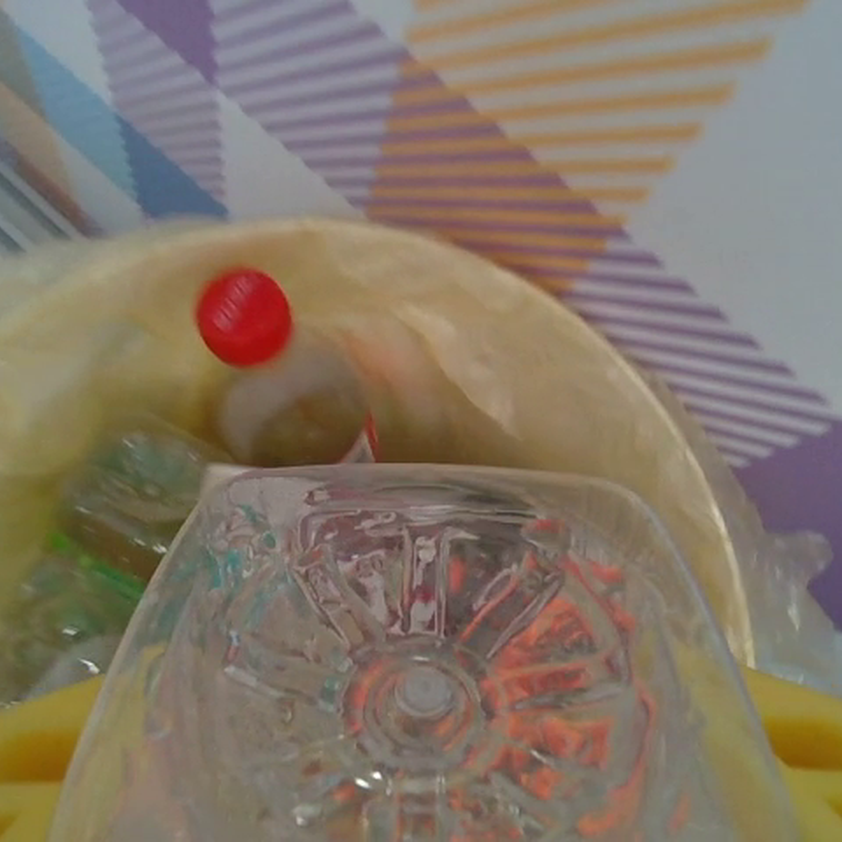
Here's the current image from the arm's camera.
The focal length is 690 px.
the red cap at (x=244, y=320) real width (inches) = 1.1
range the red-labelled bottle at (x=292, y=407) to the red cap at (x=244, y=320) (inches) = 2.9
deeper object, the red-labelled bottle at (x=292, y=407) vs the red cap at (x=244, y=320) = red-labelled bottle
